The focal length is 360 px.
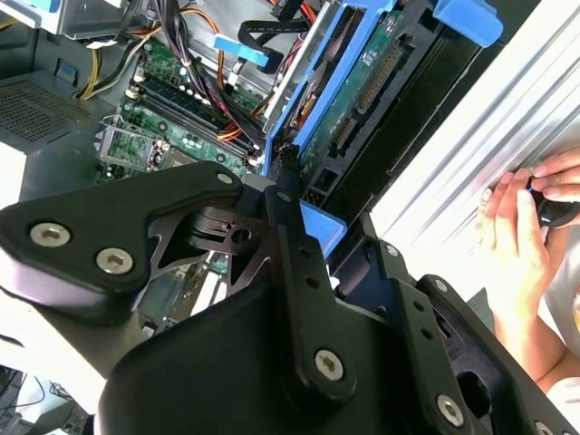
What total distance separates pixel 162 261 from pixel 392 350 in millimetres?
65

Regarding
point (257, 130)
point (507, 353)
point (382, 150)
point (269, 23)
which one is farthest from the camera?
point (257, 130)

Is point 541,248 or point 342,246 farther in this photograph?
point 541,248

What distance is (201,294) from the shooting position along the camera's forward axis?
47.6 cm

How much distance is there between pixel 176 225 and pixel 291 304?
40mm

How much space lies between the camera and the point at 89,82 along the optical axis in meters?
0.376

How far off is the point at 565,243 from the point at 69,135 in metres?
0.560

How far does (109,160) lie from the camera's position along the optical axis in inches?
16.58

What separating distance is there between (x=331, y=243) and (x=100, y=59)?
0.361m

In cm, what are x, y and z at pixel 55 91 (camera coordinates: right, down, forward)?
(-24.9, -13.3, 38.1)

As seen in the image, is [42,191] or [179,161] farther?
[179,161]

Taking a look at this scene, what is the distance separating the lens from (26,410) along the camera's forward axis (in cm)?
208.5

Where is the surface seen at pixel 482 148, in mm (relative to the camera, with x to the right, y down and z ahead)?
(226, -79, 415)

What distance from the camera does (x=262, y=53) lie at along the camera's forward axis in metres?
0.209

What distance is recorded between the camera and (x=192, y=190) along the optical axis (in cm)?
9.5

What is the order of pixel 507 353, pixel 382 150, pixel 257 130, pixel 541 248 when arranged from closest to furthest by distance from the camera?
1. pixel 507 353
2. pixel 382 150
3. pixel 257 130
4. pixel 541 248

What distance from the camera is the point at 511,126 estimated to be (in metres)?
0.400

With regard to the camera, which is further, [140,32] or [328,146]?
[140,32]

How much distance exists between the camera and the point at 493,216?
0.422 meters

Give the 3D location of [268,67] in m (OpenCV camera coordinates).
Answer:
(-0.012, -0.089, 0.214)

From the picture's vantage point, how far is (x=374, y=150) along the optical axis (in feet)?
0.416

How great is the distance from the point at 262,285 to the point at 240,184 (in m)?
0.038

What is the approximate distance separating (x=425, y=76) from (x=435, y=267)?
440mm
